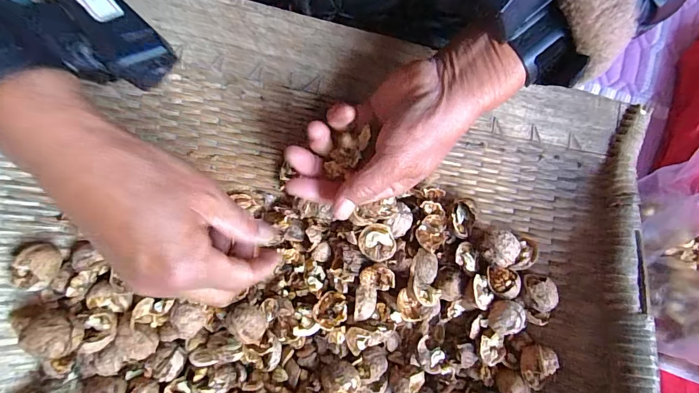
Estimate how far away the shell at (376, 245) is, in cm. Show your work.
Opposite edges: (376, 223), (376, 262)
Actual span ≈ 3.3 cm
Span in the image = 262 - 223 = 39 px
Focal length ≈ 380 px
Distance = focal length · actual span / span in the image = 380 · 3.3 / 39 = 32.2 cm
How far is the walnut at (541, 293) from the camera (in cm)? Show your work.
Opposite edges: (541, 275), (541, 313)
Actual span ≈ 3.5 cm
Span in the image = 313 - 275 = 38 px
Distance = focal length · actual span / span in the image = 380 · 3.5 / 38 = 35.0 cm
